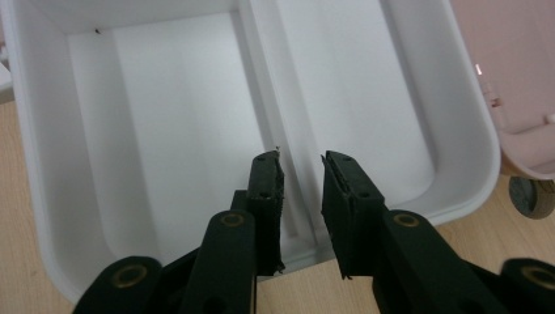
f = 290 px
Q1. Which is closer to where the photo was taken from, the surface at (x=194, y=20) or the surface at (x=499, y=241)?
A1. surface at (x=194, y=20)

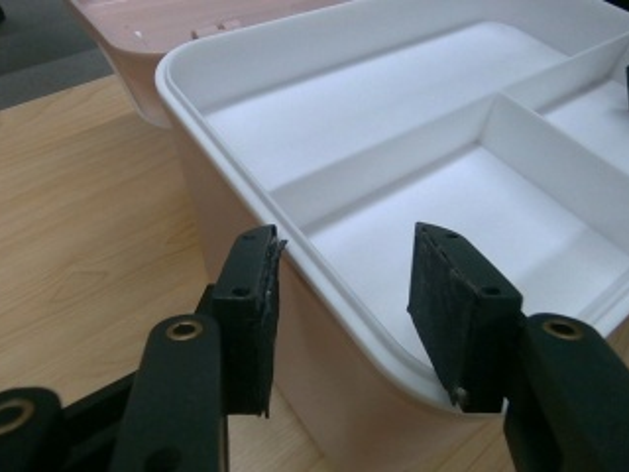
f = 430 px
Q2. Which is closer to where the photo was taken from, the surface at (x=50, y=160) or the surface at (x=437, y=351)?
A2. surface at (x=437, y=351)

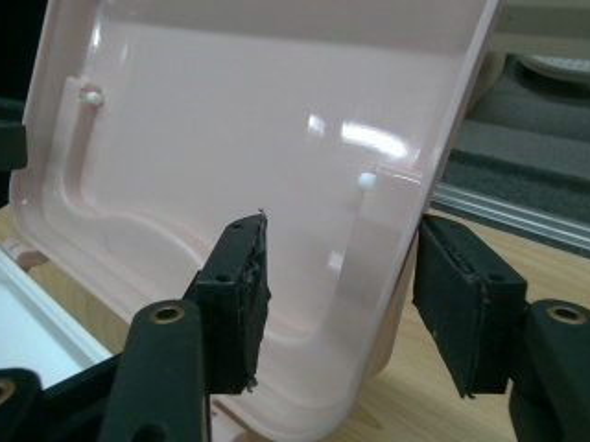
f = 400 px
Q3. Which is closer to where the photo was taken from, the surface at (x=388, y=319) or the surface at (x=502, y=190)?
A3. surface at (x=388, y=319)

